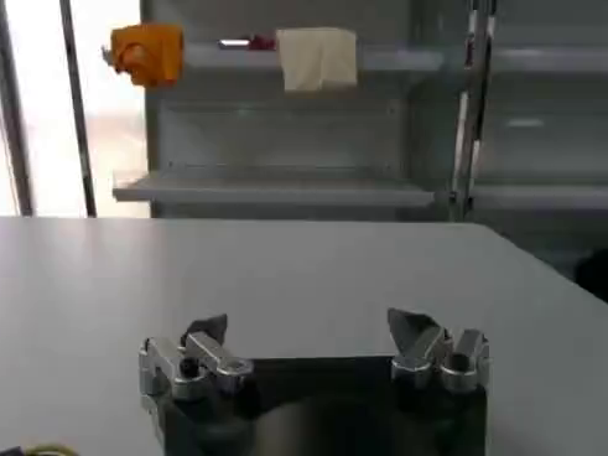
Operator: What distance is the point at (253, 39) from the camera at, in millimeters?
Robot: 1193 millimeters
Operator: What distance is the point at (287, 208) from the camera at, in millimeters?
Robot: 1497 millimeters
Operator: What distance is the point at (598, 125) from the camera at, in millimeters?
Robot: 1457 millimeters
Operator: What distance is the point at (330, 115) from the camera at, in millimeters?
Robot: 1452 millimeters
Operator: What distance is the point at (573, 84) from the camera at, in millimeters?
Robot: 1419 millimeters
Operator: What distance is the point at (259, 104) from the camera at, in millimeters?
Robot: 1442 millimeters
